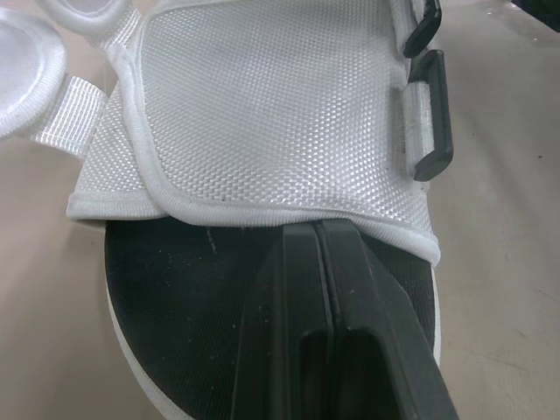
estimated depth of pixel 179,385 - 8.4 cm
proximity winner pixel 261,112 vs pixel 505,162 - pixel 261,112
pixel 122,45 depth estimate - 12.5 cm
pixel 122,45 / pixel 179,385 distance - 11.6 cm
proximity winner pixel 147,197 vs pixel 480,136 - pixel 147,197
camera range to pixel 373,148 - 9.7 cm
